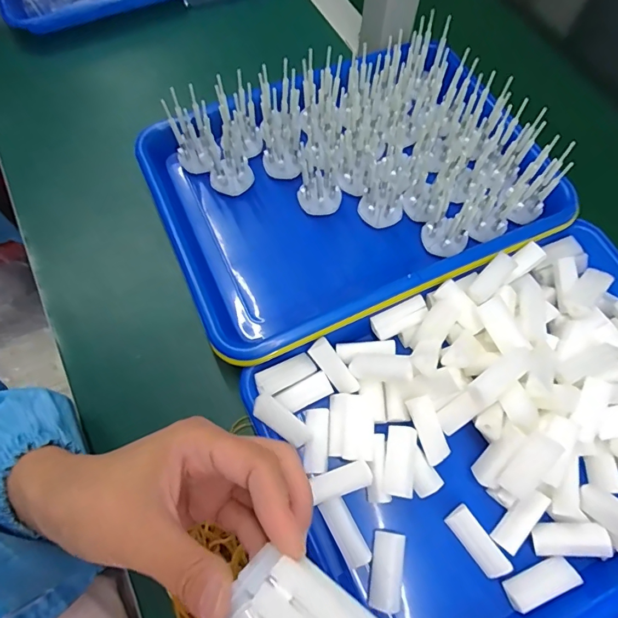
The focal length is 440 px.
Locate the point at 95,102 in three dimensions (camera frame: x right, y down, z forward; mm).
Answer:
(-241, -233, 495)

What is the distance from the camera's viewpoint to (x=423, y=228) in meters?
0.38

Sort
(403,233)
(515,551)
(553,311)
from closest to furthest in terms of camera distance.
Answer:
(515,551), (553,311), (403,233)

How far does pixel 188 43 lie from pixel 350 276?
1.283ft

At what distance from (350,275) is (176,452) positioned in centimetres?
21.8

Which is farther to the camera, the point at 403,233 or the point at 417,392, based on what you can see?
the point at 403,233

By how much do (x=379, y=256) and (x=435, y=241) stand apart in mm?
49

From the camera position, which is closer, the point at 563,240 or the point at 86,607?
the point at 86,607

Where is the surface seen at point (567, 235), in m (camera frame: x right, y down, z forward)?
(0.224, -0.063, 0.379)

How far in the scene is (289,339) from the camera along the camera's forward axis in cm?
32.2

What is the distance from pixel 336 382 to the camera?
1.081 feet

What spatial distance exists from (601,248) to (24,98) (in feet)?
2.11

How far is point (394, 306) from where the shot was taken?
34.6 centimetres

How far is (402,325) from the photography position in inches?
13.58

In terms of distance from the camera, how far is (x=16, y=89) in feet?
1.72

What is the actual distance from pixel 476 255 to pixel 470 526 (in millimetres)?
201

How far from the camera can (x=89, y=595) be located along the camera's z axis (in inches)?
10.13

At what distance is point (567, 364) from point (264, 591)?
0.854 ft

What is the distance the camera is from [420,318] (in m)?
0.35

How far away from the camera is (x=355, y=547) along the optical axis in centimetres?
29.1

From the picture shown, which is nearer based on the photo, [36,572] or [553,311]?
[36,572]

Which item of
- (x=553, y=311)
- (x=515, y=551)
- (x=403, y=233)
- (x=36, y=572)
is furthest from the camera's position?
(x=403, y=233)

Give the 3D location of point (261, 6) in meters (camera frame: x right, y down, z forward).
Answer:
(-0.060, -0.378, 0.547)
